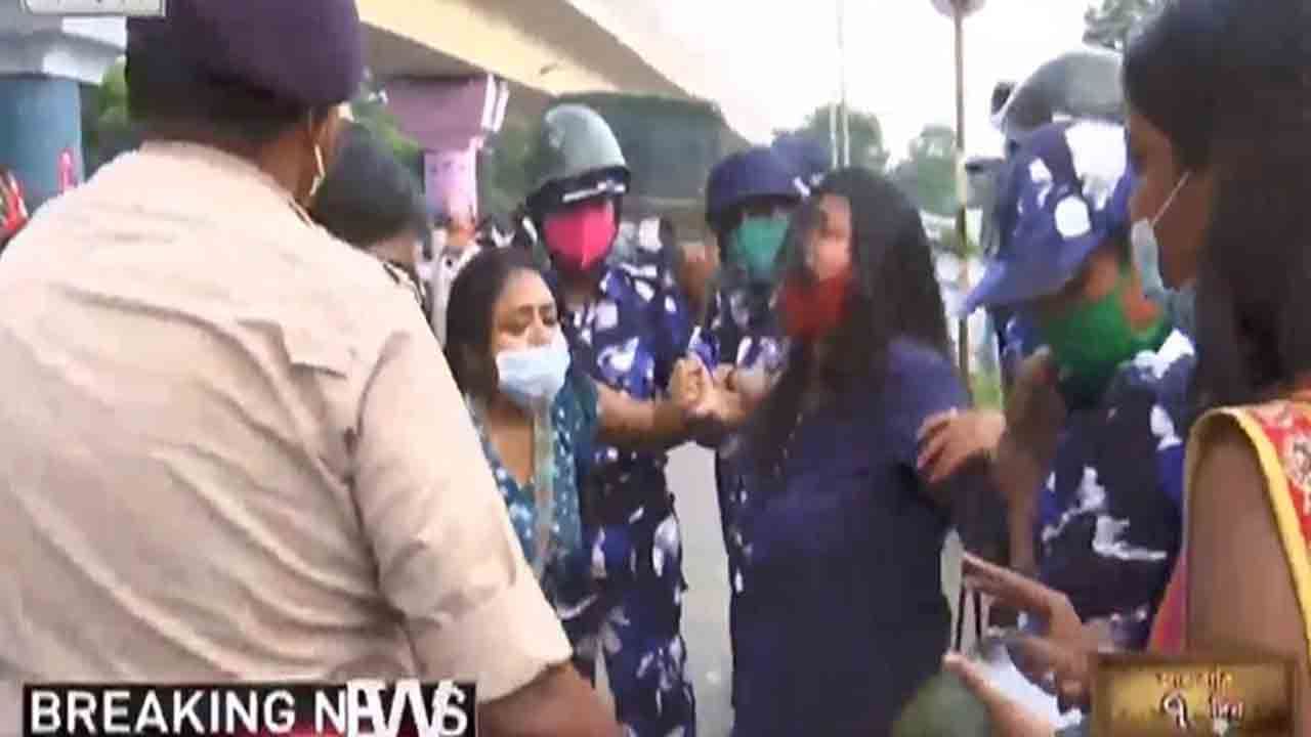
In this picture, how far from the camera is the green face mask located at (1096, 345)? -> 337.1 cm.
